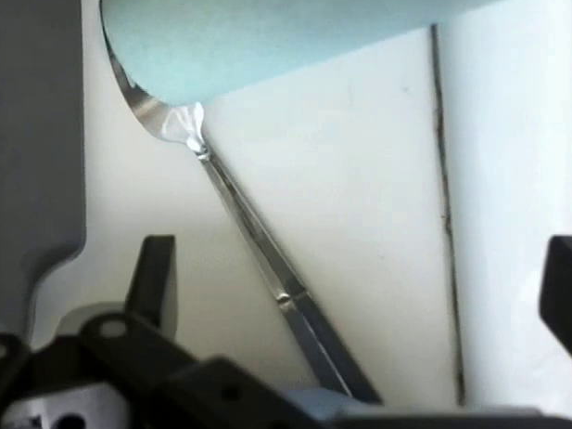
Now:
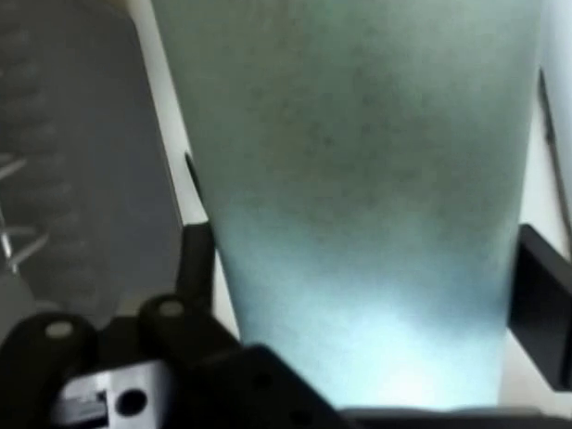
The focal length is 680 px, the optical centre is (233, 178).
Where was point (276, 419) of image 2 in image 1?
on the gripper
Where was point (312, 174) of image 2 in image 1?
out of view
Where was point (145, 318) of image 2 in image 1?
on the gripper
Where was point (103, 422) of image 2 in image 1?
on the gripper
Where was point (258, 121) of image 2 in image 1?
out of view
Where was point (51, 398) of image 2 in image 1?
on the gripper
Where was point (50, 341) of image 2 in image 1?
on the gripper
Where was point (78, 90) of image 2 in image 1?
out of view
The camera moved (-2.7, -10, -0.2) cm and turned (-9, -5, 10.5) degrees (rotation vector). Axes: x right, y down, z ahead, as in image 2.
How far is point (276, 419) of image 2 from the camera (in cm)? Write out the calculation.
Match in image 1: it moves with the camera, so can't triangulate
Estimated depth ≈ 8.6 cm
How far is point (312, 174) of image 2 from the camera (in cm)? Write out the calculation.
Match in image 1: out of view, so can't triangulate
Estimated depth ≈ 12.8 cm
